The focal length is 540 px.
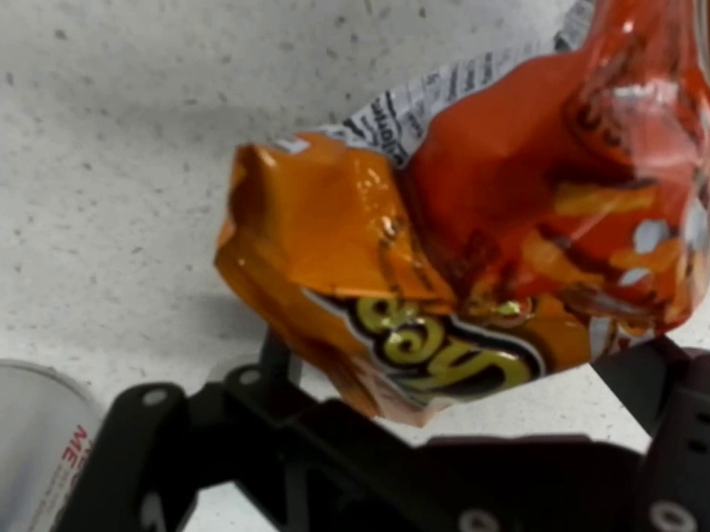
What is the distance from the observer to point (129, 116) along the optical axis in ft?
0.437

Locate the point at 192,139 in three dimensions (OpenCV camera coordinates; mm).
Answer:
(-41, -32, 137)

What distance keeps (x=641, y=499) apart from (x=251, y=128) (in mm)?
111

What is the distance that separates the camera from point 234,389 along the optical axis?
0.366 feet

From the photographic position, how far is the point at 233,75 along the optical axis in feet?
0.423

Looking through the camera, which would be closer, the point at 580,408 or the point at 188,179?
the point at 188,179

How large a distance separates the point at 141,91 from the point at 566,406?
17.1 cm

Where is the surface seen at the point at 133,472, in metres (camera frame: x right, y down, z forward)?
(-0.036, 0.034, 0.088)

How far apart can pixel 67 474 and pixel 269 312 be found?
0.106m

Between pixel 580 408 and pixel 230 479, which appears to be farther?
pixel 580 408

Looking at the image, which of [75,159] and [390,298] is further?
[75,159]

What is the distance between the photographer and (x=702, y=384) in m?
0.113

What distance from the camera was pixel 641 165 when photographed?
0.280ft

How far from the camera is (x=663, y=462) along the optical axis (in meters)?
0.083

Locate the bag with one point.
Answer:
(501, 215)

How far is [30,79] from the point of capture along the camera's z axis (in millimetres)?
127

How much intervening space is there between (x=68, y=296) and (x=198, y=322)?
0.039 m

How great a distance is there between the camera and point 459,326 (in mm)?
99
